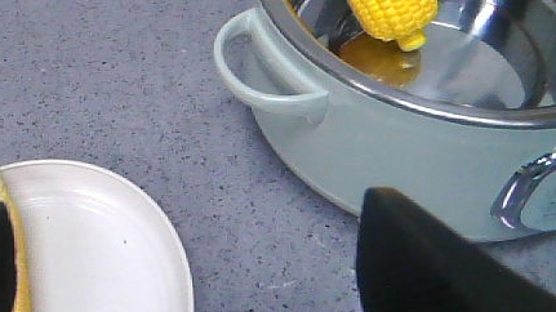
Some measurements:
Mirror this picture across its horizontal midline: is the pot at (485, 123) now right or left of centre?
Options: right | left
right
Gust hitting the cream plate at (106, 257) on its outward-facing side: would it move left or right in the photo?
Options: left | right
right
